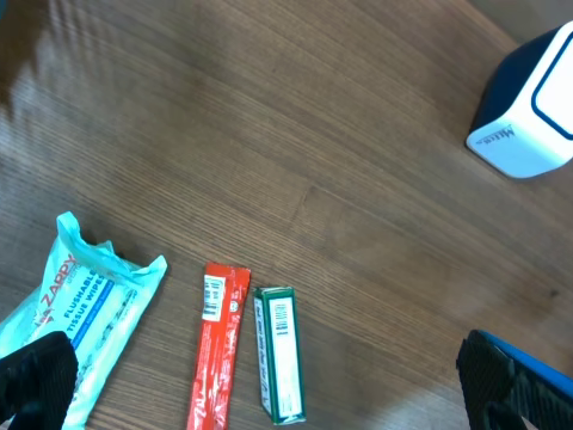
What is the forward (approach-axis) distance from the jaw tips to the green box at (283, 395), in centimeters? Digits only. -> 11.9
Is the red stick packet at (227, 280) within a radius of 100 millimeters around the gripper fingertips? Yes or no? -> No
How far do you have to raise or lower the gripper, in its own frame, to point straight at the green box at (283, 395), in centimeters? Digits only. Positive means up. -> -16.2
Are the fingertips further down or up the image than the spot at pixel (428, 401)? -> Up
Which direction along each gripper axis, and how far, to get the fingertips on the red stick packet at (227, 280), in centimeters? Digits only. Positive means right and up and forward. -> (-3.2, -10.2, 17.4)
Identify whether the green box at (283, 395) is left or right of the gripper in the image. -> right
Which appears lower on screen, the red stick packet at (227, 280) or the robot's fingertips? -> The robot's fingertips
